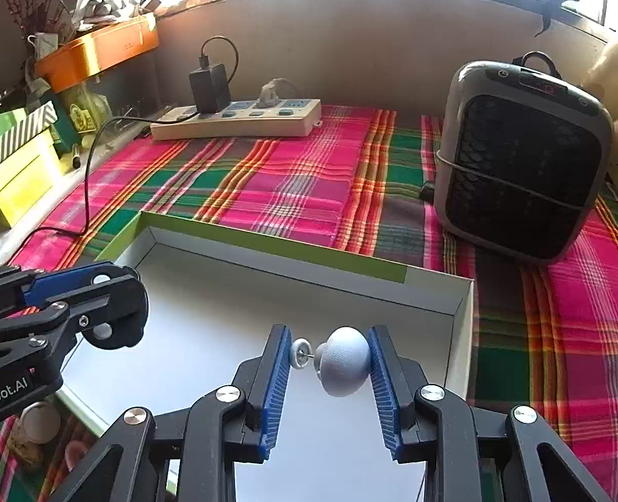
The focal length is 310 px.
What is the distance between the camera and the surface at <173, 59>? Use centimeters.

49.9 cm.

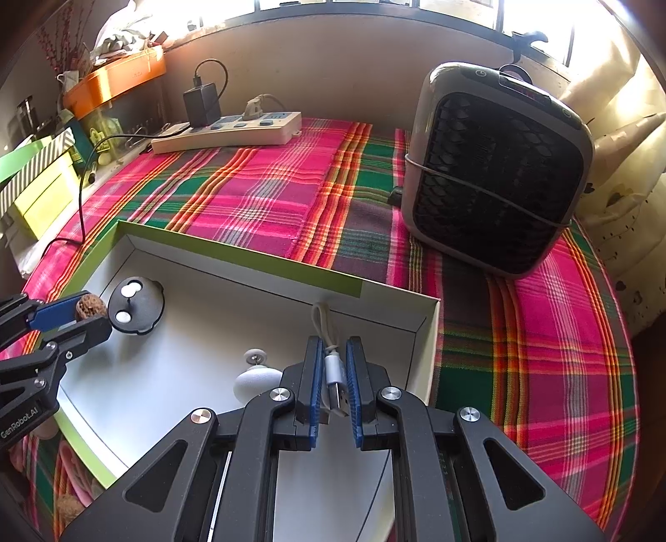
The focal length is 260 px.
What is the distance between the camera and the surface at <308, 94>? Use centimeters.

36.6 cm.

